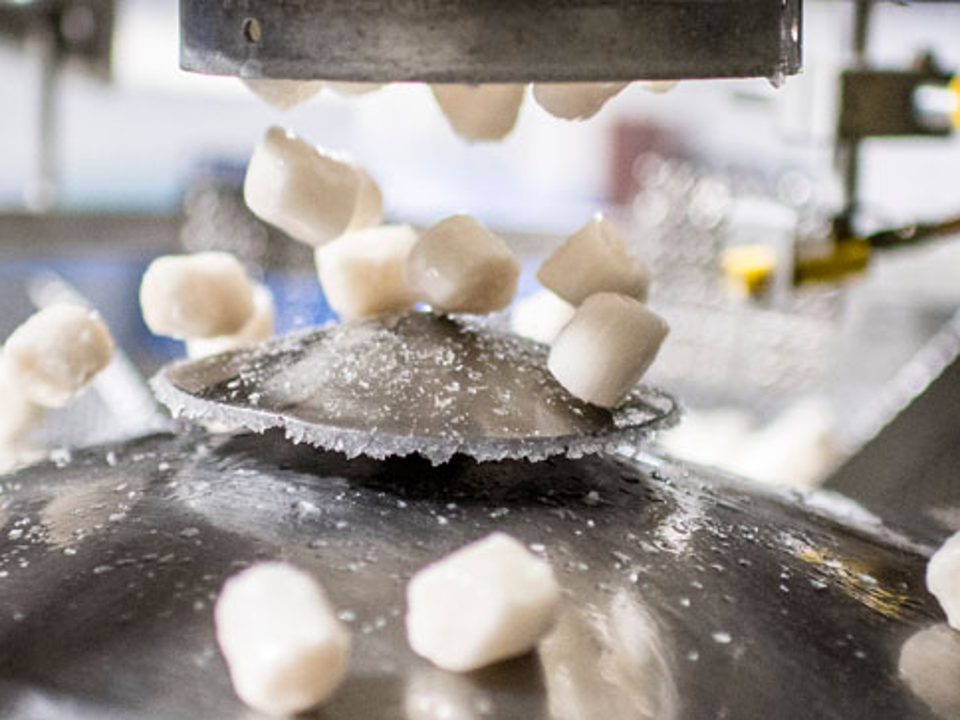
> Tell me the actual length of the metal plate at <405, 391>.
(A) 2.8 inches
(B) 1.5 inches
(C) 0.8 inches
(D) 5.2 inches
(D)
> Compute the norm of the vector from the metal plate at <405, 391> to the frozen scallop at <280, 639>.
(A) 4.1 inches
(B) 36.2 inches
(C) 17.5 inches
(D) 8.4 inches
(A)
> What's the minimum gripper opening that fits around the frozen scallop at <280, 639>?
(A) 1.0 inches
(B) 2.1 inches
(A)
